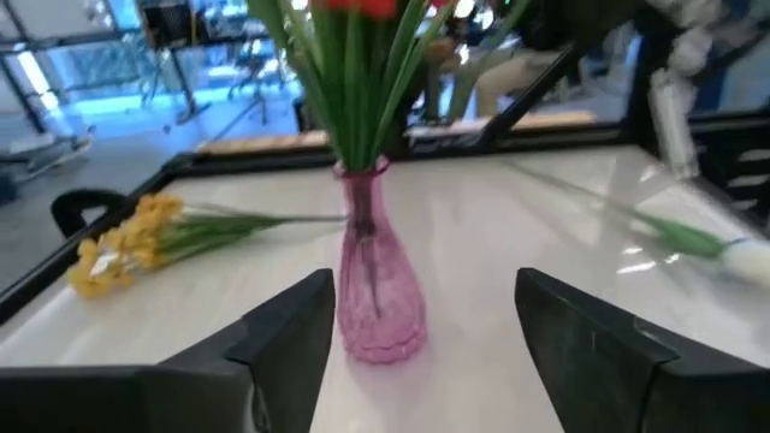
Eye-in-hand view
<question>quick check: the vase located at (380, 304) left or right of the tool tip</question>
<answer>Left</answer>
<question>What's the approach-axis offset to the vase from the fingertips?</question>
<answer>Approximately 109 mm</answer>
